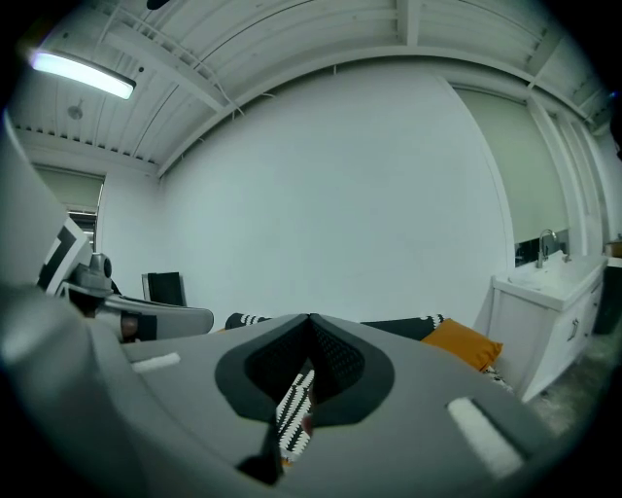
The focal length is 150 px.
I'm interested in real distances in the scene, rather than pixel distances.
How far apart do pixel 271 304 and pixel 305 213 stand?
2.303 feet

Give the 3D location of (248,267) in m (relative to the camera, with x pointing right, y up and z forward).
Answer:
(-0.501, -0.175, 1.099)

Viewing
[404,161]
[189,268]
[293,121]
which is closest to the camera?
[404,161]

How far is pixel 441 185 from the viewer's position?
26.37 inches

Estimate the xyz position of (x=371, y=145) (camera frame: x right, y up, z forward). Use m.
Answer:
(0.387, 0.649, 0.806)

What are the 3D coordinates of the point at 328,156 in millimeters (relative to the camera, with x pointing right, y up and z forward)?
(108, 605, 900)

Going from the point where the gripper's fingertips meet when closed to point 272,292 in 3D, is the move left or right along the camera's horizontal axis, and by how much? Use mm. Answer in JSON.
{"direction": "left", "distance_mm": 278}

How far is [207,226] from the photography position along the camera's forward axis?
1.290 m

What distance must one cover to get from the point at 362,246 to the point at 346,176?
0.447 meters

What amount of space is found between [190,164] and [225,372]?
8.086 ft

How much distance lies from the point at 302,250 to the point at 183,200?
1816 millimetres

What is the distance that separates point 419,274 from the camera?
71.7 cm

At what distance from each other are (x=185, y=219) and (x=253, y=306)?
141.3 centimetres

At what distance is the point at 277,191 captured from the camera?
102.1 cm

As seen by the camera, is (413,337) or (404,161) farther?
(404,161)

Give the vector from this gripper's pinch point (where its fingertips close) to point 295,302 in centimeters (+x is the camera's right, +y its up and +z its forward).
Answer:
(-10.2, -33.7, 85.3)

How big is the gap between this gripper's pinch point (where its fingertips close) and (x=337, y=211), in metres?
0.832

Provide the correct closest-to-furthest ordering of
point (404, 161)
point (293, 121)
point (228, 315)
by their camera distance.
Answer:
point (404, 161), point (293, 121), point (228, 315)

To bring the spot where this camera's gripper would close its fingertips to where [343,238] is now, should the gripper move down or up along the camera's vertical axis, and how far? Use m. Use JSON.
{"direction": "up", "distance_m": 0.095}

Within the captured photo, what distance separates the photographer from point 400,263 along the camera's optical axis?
755 mm

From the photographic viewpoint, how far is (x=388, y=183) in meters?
0.780

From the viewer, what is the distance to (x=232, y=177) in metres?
1.186

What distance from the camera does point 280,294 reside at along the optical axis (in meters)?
1.000

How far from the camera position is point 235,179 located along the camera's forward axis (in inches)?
46.15

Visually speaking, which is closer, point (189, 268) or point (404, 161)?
point (404, 161)

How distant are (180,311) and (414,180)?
1.052 meters

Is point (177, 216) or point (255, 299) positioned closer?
point (255, 299)
